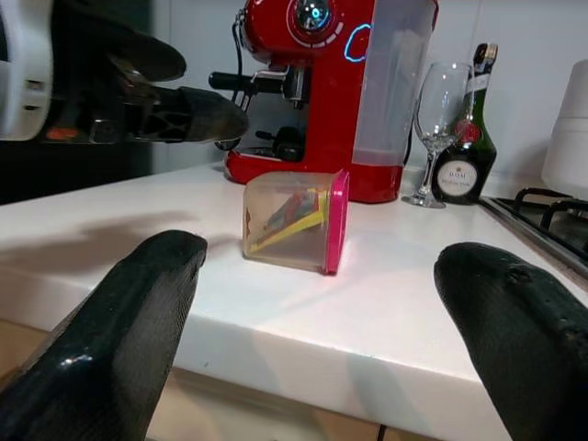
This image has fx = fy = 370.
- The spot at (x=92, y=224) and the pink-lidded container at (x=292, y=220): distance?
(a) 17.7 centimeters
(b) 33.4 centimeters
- a
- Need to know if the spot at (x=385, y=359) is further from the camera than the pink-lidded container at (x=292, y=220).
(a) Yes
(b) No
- b
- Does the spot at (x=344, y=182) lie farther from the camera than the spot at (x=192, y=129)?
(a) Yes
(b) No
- a
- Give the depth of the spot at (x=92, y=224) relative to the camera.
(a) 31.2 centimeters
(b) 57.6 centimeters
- a
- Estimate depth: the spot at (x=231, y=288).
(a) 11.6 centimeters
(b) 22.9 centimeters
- b
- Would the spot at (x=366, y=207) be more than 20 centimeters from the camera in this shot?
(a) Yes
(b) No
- a
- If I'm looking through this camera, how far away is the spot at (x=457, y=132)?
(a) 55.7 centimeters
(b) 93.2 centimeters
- a
